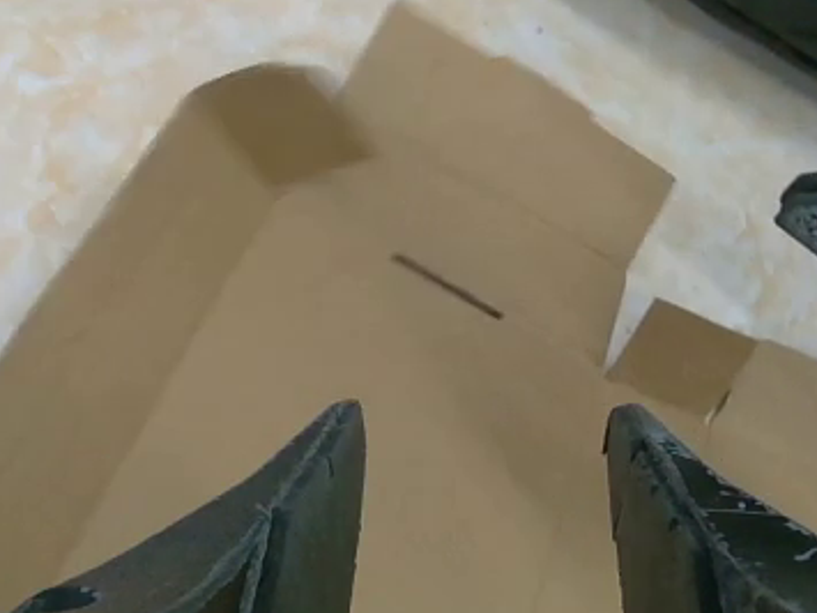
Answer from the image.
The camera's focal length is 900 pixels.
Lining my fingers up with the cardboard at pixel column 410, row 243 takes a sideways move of 4.3 cm to the left.
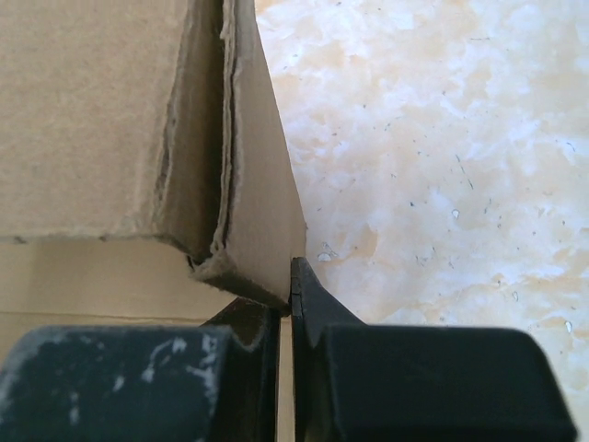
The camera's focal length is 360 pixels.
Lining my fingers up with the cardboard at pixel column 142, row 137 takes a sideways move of 1.8 cm to the left.
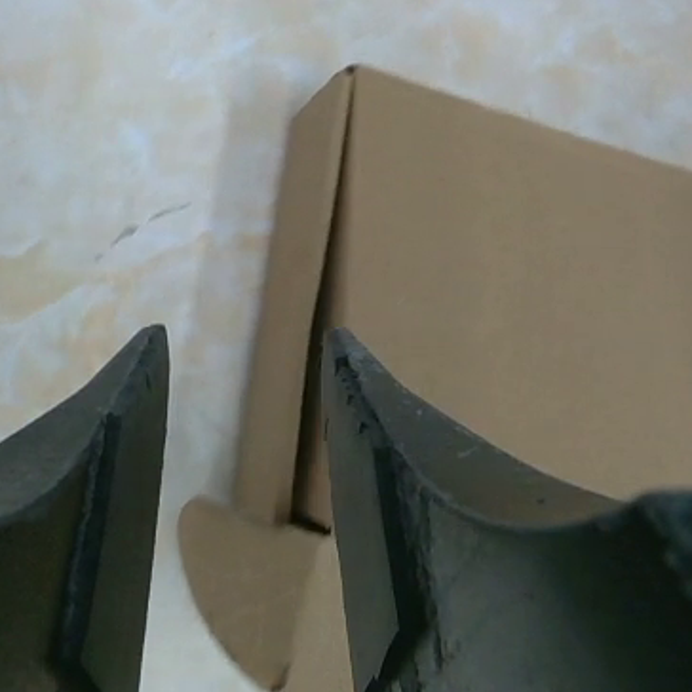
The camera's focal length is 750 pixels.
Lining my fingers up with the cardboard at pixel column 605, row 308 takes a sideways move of 14.9 cm to the right.
